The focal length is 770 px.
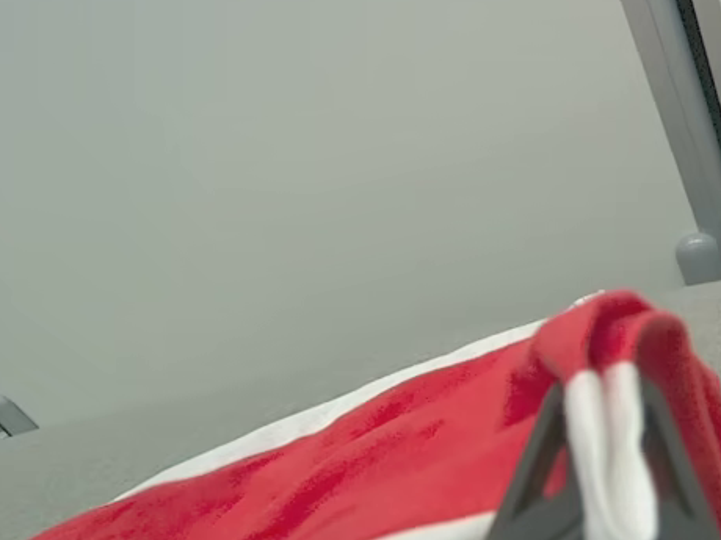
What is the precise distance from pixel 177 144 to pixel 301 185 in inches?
4.62

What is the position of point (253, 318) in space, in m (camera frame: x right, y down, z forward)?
(-0.107, 0.052, 0.873)

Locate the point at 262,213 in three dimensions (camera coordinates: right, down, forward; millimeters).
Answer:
(-85, -51, 783)

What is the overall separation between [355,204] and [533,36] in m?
0.233

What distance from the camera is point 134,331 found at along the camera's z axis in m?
0.968

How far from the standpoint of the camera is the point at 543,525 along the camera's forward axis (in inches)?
2.88

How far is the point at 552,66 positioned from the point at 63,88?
17.72 inches

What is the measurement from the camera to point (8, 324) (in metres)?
1.059

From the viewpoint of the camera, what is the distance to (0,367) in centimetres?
112.8

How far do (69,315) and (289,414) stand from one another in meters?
0.649

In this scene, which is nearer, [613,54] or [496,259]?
[613,54]

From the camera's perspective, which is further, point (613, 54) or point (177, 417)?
point (613, 54)

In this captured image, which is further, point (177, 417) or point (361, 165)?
point (361, 165)

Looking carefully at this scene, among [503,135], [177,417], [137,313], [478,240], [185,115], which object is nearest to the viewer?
[177,417]

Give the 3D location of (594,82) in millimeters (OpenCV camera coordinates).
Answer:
(171, -144, 566)

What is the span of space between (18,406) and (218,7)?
0.709m

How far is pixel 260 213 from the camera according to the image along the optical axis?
0.785m

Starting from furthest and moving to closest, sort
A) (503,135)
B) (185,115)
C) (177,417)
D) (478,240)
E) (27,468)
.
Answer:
(185,115) → (478,240) → (503,135) → (27,468) → (177,417)

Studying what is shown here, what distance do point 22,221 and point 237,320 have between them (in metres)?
0.237

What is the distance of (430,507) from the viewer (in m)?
0.106

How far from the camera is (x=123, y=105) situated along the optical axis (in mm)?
782

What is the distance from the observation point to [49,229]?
3.027 ft

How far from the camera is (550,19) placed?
0.558 metres
